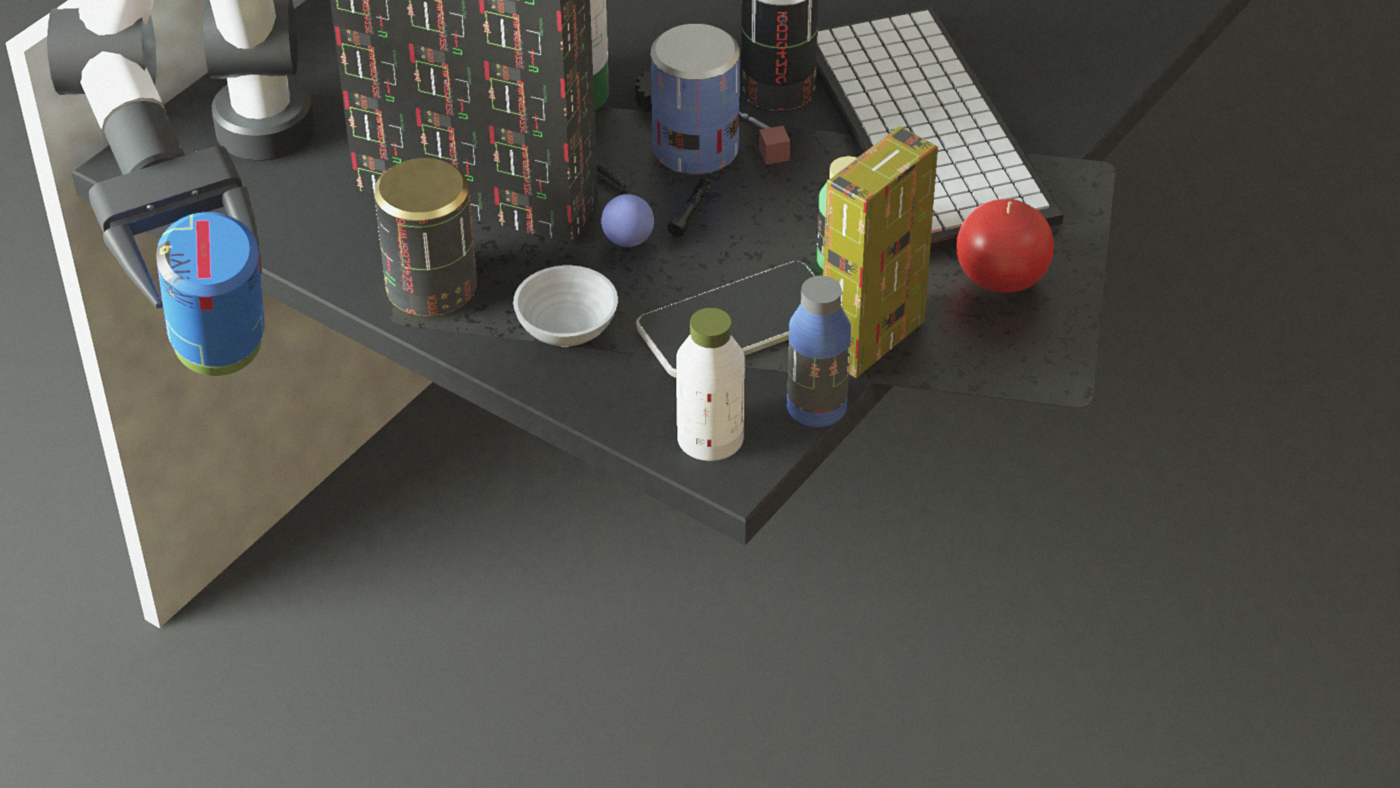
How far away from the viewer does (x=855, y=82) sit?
225.6 cm

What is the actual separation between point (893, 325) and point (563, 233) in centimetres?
29.5

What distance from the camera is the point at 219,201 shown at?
190.1cm

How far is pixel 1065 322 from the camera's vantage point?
2064 millimetres

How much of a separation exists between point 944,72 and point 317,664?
882 millimetres

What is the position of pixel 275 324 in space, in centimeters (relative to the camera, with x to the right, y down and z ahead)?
(-42.5, -7.0, 257.8)

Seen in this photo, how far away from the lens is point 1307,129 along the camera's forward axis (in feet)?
10.471

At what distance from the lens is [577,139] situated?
6.818 ft

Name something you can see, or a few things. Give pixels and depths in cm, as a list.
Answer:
- can (695, 98): 213.1 cm
- box (882, 241): 194.1 cm

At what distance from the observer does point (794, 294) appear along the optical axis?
2.076 m

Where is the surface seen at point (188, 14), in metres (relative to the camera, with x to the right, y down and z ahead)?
(-0.450, -0.334, 2.267)

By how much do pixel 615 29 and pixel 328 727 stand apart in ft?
2.455

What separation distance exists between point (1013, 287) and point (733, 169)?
0.931 feet

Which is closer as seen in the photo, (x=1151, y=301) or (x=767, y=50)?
(x=767, y=50)

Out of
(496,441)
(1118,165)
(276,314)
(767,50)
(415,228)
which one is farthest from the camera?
(1118,165)

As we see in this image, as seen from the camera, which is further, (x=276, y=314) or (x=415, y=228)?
(x=276, y=314)

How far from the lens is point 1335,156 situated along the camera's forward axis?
10.350ft

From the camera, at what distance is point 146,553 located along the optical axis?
8.389ft
